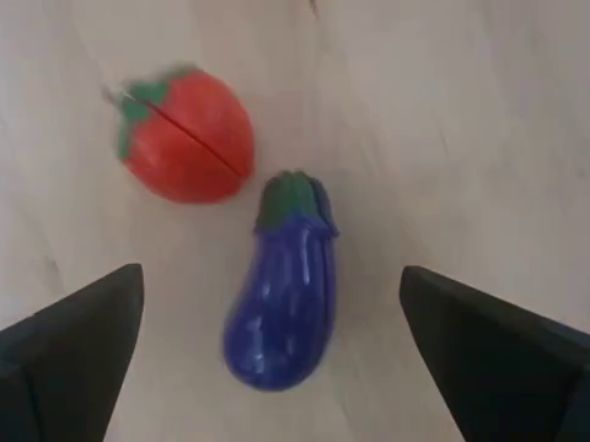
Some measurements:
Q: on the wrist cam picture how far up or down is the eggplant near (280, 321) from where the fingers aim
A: Down: 0.016 metres.
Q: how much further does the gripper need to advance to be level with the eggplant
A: 0.007 metres.
